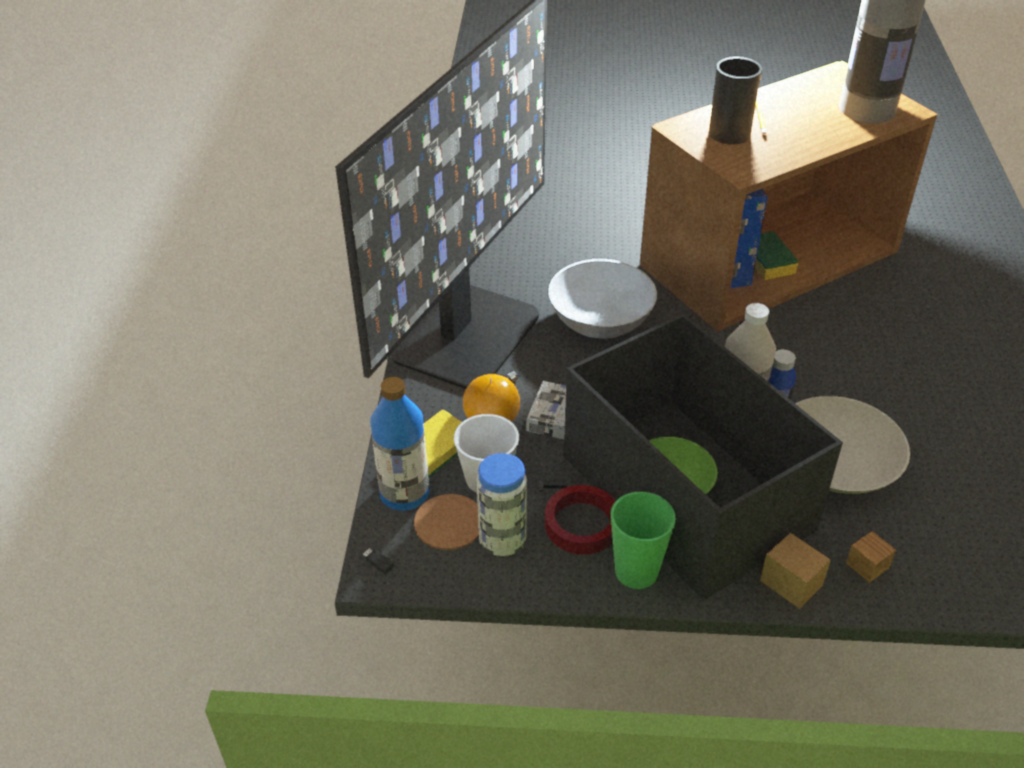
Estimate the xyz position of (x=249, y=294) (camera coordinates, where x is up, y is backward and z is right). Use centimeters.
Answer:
(24.0, -292.6, -70.3)

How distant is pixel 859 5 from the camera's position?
262.5 cm

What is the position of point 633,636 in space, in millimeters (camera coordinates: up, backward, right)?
(-494, -2136, 238)

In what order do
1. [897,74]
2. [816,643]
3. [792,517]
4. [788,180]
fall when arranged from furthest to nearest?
[816,643] > [788,180] > [897,74] > [792,517]

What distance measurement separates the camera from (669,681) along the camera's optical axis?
206.3 centimetres

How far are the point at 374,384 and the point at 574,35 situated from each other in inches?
37.33

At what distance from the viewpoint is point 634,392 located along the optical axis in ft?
5.101

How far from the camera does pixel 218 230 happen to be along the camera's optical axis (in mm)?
3142

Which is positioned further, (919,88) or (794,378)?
(919,88)

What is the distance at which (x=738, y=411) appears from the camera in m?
1.490

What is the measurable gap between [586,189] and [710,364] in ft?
2.165

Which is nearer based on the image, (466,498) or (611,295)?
(466,498)

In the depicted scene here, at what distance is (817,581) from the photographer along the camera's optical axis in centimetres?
135.8

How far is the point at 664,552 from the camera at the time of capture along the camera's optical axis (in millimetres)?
1351

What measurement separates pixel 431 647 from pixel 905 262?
3.700ft

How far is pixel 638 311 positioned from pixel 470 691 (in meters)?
0.803

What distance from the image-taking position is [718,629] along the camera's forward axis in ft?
4.471

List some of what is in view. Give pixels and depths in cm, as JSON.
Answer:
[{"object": "cube", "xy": [870, 556], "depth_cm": 137.3}, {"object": "box", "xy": [794, 570], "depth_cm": 133.9}]
